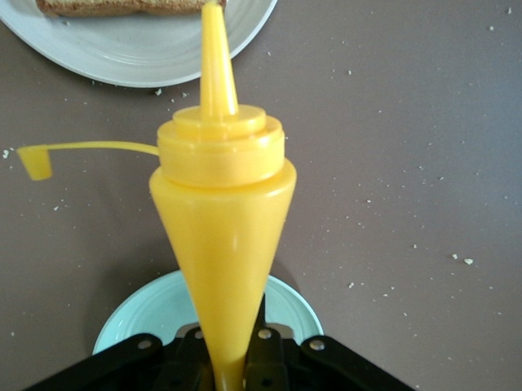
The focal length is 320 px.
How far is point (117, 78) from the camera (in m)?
0.206
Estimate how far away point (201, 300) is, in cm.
9.5
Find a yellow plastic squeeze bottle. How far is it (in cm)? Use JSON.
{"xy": [223, 182], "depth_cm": 8.1}
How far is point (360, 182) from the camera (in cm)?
27.7
